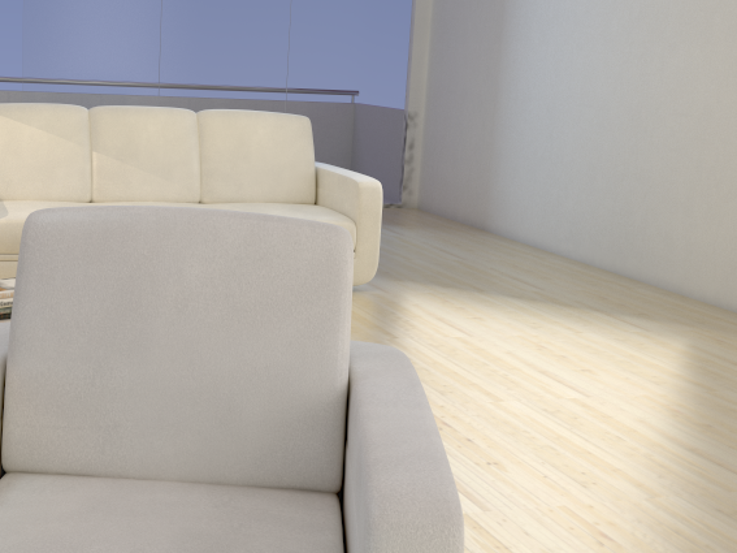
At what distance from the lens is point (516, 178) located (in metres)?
7.91

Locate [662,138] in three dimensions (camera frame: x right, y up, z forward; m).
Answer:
(1.60, 0.75, 6.49)

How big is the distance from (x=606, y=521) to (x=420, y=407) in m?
1.31

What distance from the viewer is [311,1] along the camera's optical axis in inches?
343

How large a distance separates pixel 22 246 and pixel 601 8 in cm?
550

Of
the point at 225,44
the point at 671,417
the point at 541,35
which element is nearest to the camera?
the point at 671,417

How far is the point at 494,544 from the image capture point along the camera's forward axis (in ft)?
9.44

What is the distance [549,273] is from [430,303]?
1.29m

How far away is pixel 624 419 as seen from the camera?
401 cm

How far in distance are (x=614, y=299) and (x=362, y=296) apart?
133 cm

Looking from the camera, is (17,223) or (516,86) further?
(516,86)

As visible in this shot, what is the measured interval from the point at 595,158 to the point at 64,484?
551cm

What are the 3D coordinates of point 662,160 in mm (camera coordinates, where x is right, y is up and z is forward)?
(1595, 634, 6488)

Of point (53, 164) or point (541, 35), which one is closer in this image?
point (53, 164)

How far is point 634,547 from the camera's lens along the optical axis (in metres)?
2.94

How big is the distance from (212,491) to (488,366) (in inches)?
104

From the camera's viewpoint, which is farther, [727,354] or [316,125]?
[316,125]

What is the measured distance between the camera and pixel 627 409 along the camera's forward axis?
4133mm

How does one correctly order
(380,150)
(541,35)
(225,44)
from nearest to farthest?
(541,35) < (225,44) < (380,150)

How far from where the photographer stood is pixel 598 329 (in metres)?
5.36

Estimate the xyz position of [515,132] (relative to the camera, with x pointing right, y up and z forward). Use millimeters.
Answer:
(984, 976, 7919)

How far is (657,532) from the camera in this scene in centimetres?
304

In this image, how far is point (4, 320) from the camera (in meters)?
4.56
